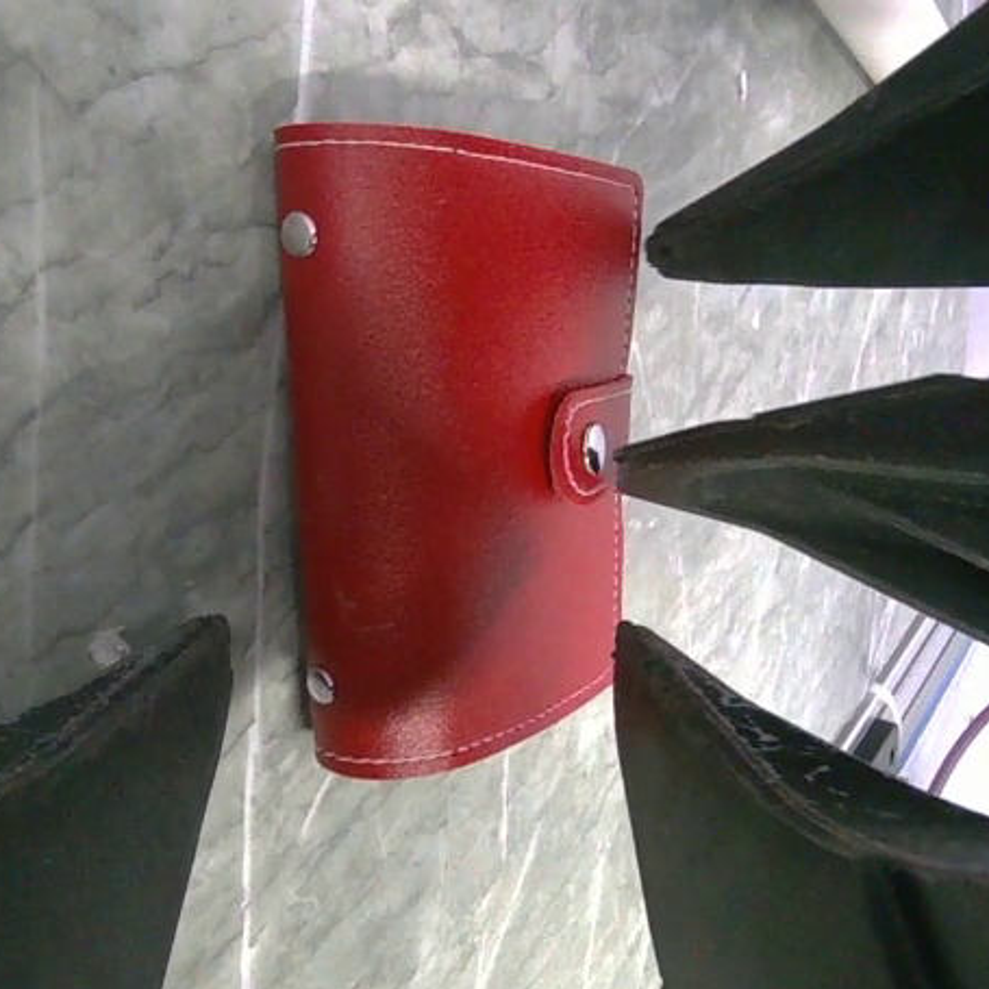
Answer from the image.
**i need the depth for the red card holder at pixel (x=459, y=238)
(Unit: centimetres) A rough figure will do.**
15 centimetres

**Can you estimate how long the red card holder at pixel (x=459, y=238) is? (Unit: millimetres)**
104 millimetres

